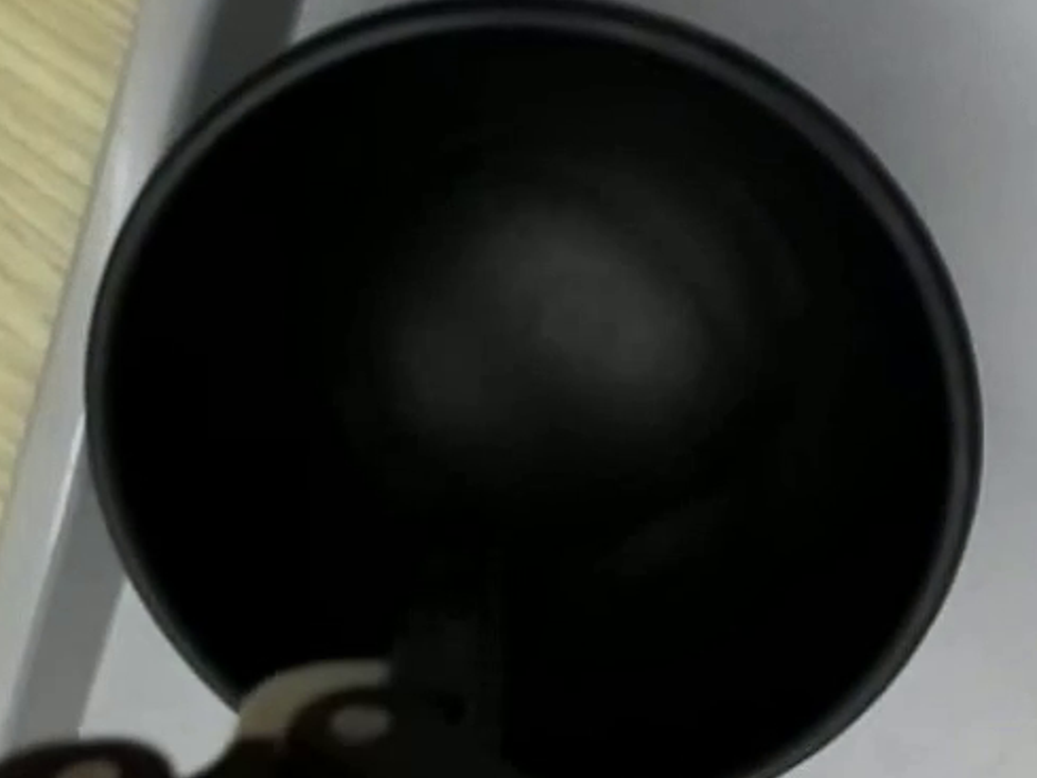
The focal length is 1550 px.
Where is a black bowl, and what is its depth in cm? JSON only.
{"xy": [535, 359], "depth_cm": 25.8}
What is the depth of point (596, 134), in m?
0.239
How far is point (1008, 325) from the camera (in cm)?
26.3
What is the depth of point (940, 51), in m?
0.248
